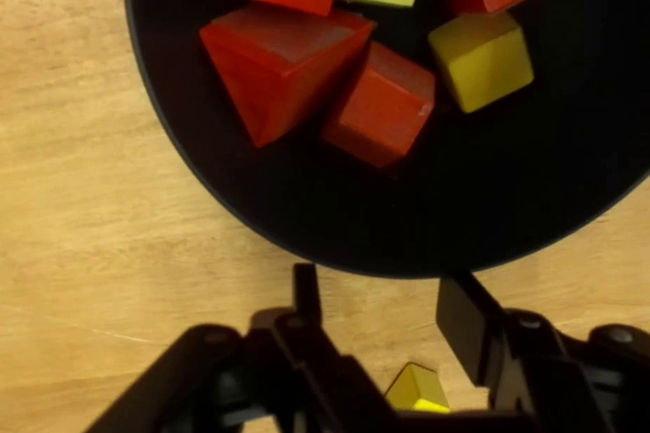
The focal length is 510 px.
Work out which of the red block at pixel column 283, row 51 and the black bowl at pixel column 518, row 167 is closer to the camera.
the red block
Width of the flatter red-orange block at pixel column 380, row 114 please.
2.9 centimetres
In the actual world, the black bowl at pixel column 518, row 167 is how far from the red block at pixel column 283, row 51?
10.0 centimetres
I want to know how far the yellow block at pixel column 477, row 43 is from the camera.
18.5 centimetres
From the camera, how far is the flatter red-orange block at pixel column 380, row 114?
17.9 centimetres
